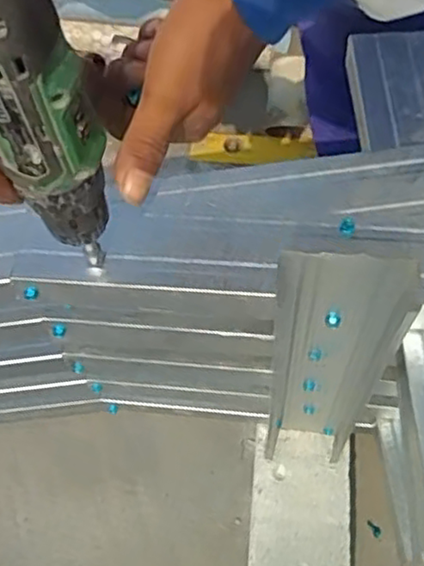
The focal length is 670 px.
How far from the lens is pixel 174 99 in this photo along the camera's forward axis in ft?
1.112

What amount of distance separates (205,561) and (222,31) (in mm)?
684

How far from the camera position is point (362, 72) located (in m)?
0.594

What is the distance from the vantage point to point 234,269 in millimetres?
445

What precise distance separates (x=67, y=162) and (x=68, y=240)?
0.084 m

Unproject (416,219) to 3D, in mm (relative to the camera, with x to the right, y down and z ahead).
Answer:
(141, -43, 462)

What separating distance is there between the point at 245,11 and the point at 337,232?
0.175 meters

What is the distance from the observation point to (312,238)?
455mm

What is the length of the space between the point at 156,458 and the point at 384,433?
1.202ft

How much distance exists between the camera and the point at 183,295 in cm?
44.9

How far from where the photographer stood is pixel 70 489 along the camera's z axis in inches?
34.73

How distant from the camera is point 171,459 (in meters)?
0.893

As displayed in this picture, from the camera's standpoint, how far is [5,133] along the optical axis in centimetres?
29.3

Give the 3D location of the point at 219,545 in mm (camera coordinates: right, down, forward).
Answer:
(10, 333, 835)

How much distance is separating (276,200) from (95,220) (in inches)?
5.66

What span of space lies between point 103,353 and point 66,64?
329mm

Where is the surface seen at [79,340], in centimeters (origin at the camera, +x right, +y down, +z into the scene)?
(-10.8, 4.8, 54.8)

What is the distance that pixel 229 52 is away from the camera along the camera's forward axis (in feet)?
1.106
